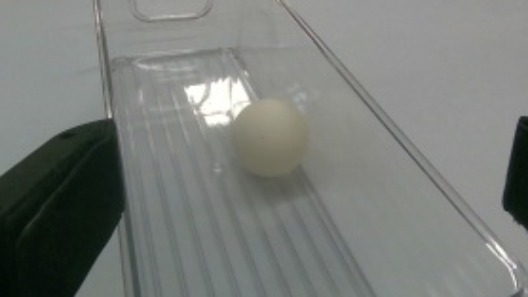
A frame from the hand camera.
[request] How wide is the white ball at (270,124) from the gripper's point of view?
(A) 0.080 m
(B) 0.009 m
(C) 0.038 m
(D) 0.018 m
[reply] C
[request] Please report the distance between the lens and the white ball at (270,124).
(A) 0.311 m
(B) 0.202 m
[reply] B
